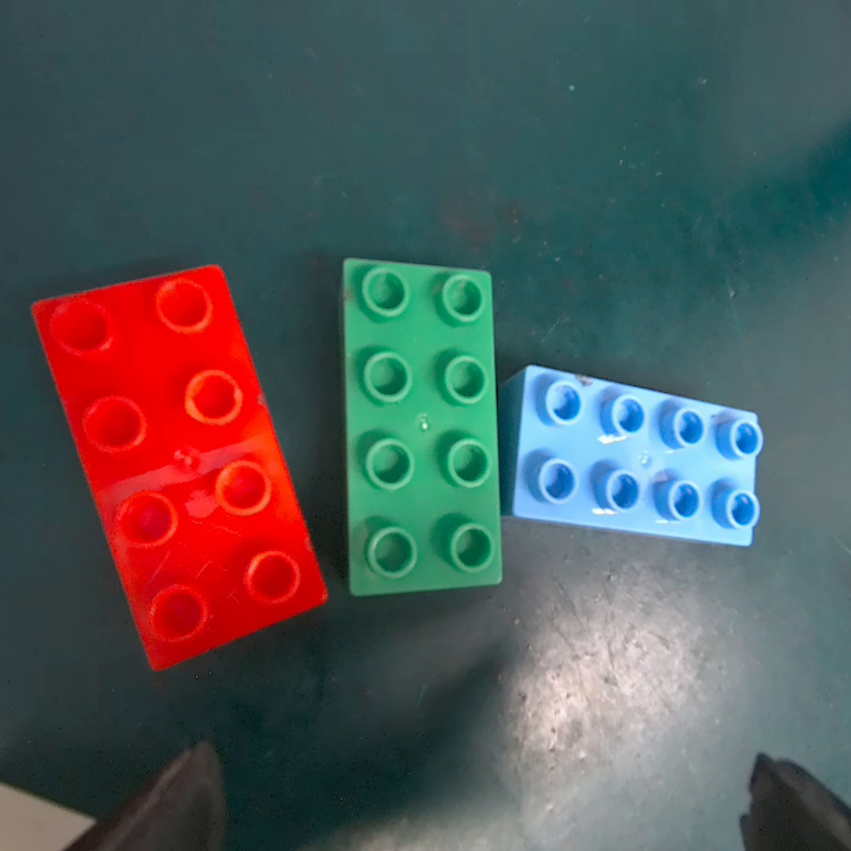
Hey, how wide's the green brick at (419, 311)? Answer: The span of the green brick at (419, 311) from edge to edge is 3.0 centimetres.
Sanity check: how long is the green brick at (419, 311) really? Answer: End to end, the green brick at (419, 311) spans about 6.2 centimetres.
